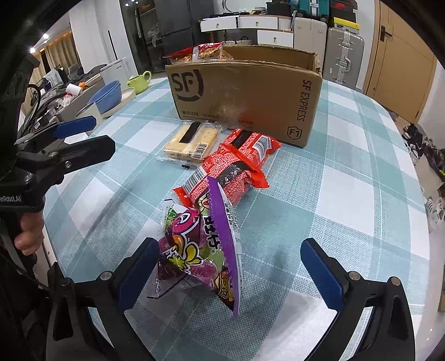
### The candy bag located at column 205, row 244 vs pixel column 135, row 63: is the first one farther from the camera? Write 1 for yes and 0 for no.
0

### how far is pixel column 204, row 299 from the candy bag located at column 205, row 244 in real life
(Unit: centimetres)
Looks like 5.8 centimetres.

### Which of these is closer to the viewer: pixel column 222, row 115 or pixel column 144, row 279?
Pixel column 144, row 279 is nearer the lens.

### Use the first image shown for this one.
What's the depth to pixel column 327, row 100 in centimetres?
About 29.9 centimetres from the camera.

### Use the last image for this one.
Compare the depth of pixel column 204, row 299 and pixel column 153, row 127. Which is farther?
Pixel column 153, row 127 is further.

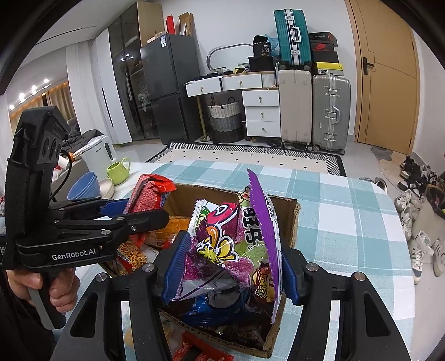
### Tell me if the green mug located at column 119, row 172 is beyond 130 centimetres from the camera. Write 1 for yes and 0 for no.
0

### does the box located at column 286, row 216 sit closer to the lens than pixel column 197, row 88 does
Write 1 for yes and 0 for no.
1

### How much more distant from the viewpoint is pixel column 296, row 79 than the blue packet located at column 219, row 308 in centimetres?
Looks like 104.9 centimetres.

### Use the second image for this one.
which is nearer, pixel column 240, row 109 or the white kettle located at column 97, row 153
The closer one is the white kettle located at column 97, row 153.

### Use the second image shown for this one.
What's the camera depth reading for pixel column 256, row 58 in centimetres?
Roughly 120.5 centimetres.

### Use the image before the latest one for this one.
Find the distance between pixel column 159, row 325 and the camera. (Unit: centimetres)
Approximately 10.5 centimetres.

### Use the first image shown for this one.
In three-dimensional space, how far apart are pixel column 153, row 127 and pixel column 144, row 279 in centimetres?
That's roughly 27.4 centimetres.

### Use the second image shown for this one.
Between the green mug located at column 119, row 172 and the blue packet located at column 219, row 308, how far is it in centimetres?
The distance is about 80.6 centimetres.

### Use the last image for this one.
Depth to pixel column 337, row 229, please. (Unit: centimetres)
Depth: 25.6 centimetres.

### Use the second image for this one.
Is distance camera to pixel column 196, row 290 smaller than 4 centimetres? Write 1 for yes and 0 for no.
0

